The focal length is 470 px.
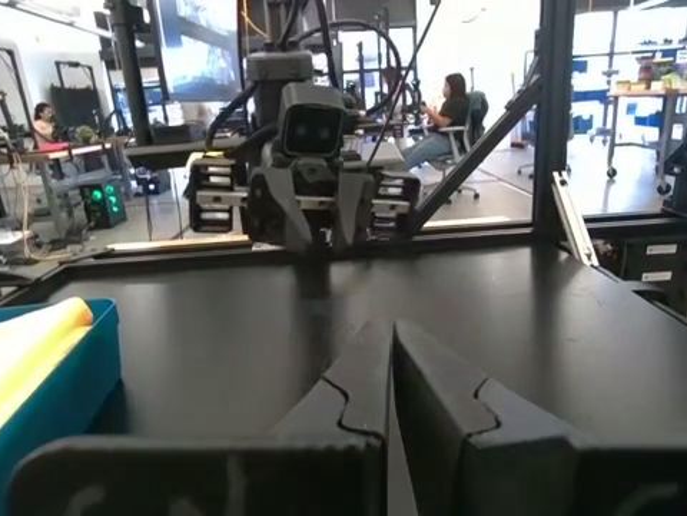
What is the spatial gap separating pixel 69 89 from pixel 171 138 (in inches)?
148.60

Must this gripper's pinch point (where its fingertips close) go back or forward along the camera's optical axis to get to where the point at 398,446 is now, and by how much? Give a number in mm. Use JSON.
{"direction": "forward", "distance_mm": 195}

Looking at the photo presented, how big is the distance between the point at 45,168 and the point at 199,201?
438.2cm

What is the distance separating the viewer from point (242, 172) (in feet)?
1.210

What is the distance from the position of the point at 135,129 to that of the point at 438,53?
3.399 metres

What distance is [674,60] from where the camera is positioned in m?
3.656

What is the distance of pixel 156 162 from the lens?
4.276 feet

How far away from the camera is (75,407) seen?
1.099 ft

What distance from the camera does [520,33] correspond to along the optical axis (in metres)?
3.780

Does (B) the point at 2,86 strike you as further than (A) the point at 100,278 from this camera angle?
Yes

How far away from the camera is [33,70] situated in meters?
4.205

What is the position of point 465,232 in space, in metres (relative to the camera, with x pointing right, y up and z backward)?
(0.192, 0.039, -0.725)

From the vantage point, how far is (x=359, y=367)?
7.8cm

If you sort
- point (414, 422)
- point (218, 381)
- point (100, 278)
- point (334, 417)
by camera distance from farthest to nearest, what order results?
point (100, 278) → point (218, 381) → point (414, 422) → point (334, 417)

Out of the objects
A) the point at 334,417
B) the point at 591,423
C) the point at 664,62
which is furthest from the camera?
the point at 664,62

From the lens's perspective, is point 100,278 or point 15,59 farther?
point 15,59

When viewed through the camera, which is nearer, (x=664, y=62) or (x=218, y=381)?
(x=218, y=381)

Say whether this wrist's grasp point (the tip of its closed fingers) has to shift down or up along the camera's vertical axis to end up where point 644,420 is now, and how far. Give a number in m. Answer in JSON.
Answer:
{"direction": "down", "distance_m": 0.089}

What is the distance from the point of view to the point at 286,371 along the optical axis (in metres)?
0.405

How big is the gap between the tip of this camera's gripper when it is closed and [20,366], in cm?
29.1

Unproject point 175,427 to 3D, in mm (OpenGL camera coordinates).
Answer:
(-125, -126, -343)

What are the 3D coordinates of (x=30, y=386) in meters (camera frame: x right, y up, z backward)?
(-0.195, -0.080, -0.286)

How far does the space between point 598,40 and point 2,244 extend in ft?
17.599

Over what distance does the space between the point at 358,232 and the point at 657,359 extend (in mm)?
266

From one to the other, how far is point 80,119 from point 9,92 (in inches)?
22.33

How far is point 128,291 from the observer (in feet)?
2.062

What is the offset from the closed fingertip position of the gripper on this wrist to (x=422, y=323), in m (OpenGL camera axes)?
(0.070, -0.046, -0.360)
